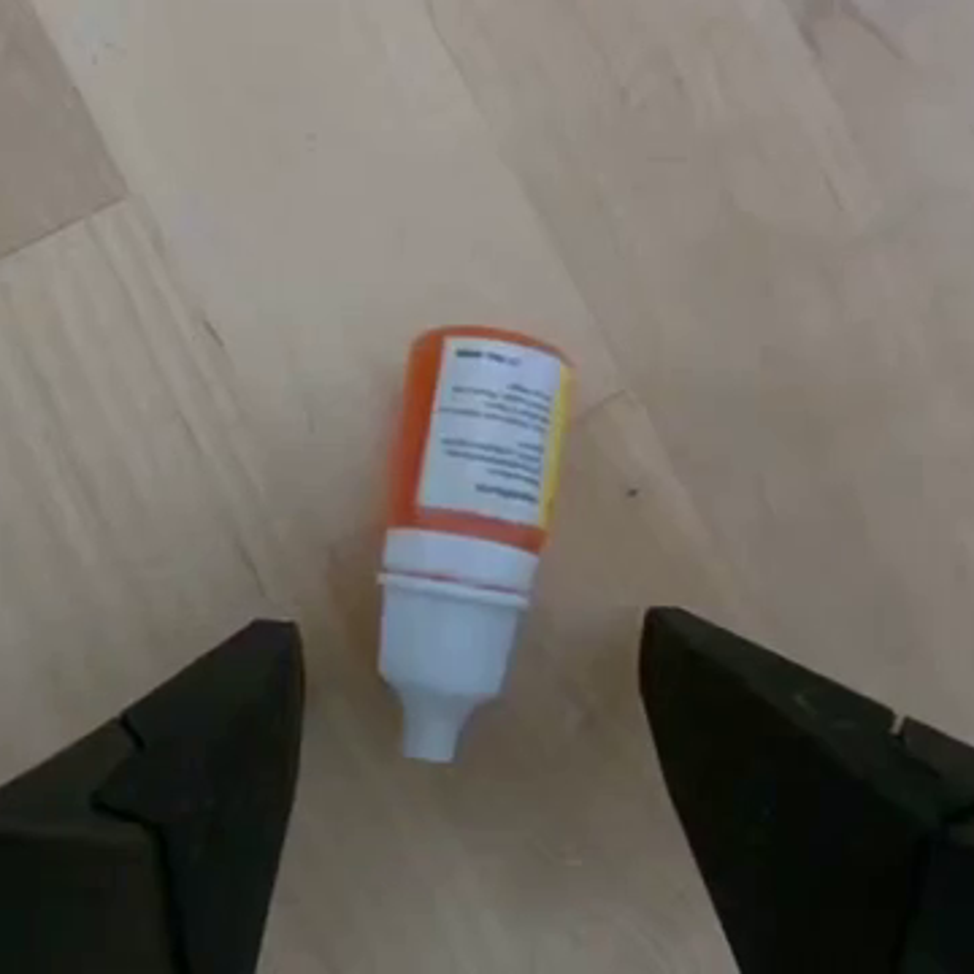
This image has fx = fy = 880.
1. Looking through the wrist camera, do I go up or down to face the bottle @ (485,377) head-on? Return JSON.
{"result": "up"}
